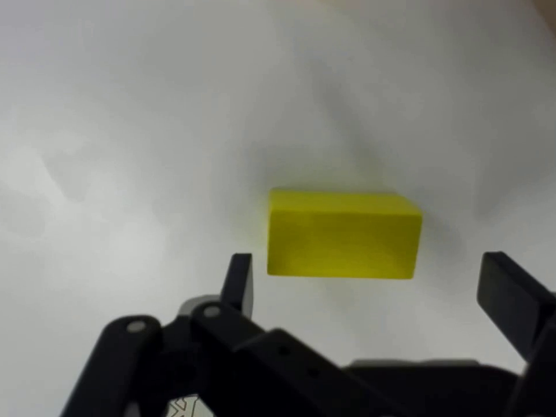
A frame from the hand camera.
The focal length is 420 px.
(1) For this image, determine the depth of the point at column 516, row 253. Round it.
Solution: 8 in.
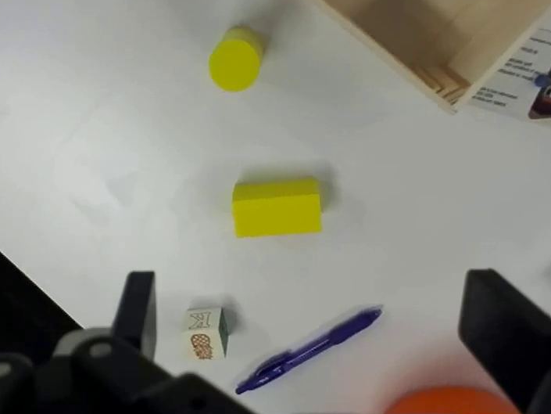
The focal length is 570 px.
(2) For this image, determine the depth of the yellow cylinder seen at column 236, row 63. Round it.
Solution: 13 in.
